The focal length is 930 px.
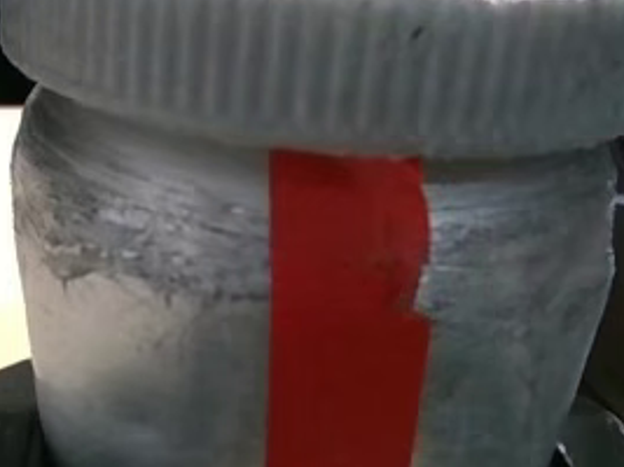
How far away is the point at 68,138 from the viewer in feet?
0.198

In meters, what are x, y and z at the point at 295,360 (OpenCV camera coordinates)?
(-0.001, 0.008, 0.058)

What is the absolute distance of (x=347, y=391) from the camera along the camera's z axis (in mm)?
59

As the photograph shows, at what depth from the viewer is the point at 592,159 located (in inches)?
2.53

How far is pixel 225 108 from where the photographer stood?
2.14 inches

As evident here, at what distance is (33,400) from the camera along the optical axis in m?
0.074

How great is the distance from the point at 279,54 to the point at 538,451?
3.4 cm

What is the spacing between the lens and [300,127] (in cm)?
5.5

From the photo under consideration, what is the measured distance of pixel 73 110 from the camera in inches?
2.37

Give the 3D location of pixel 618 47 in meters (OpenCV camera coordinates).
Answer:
(0.018, -0.011, 0.060)

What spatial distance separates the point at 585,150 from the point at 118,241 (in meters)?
0.031

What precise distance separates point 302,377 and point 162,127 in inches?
0.70

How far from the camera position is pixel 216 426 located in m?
0.060

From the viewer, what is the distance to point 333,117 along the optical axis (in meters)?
0.055

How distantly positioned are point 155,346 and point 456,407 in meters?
0.020

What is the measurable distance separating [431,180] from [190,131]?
0.58 inches

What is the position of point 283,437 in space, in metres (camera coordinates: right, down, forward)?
(-0.002, 0.013, 0.060)
